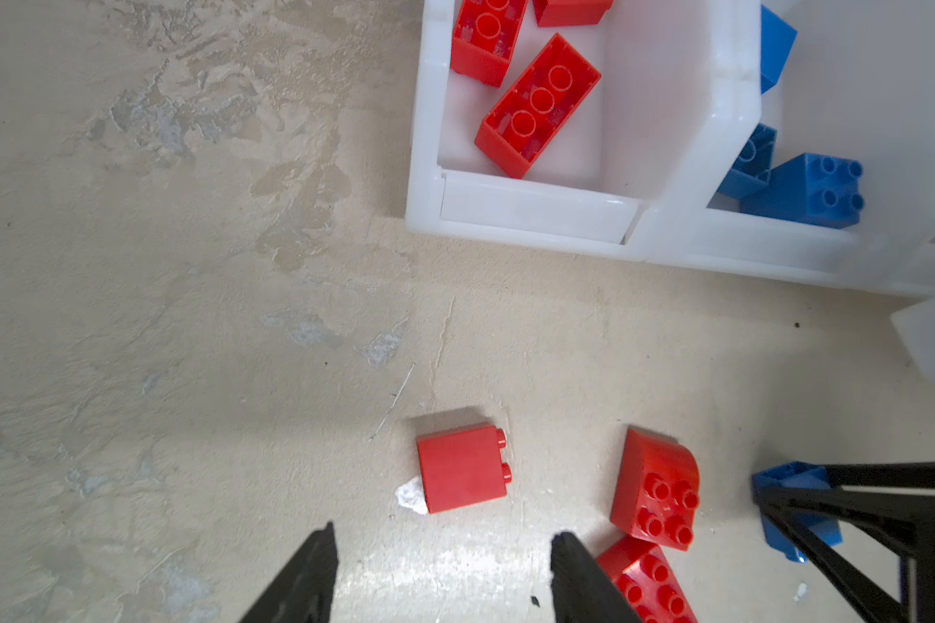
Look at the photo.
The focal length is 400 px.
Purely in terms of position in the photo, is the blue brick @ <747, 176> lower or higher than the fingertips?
The blue brick @ <747, 176> is higher in the photo.
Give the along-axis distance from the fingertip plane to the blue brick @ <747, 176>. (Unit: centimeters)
Around 16.3 cm to go.
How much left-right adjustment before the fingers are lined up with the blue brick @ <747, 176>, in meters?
About 0.165 m to the right.
